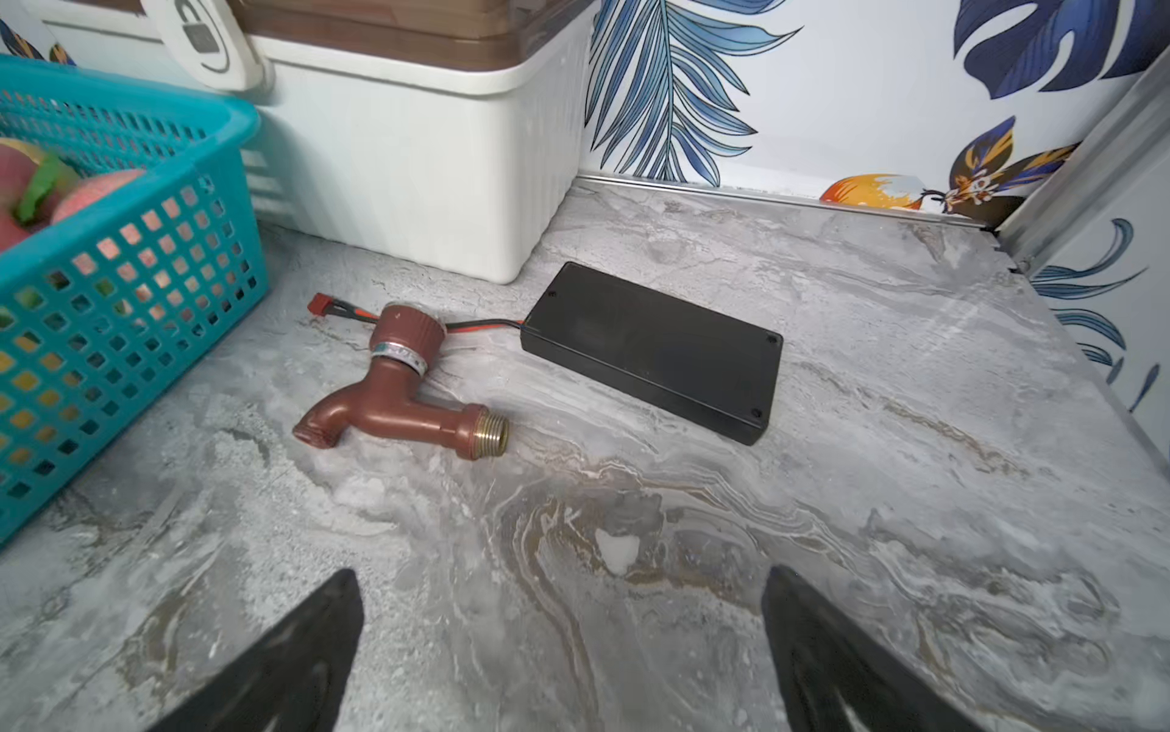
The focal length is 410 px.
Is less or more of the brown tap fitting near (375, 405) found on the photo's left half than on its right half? more
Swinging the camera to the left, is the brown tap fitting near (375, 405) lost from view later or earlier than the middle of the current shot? later
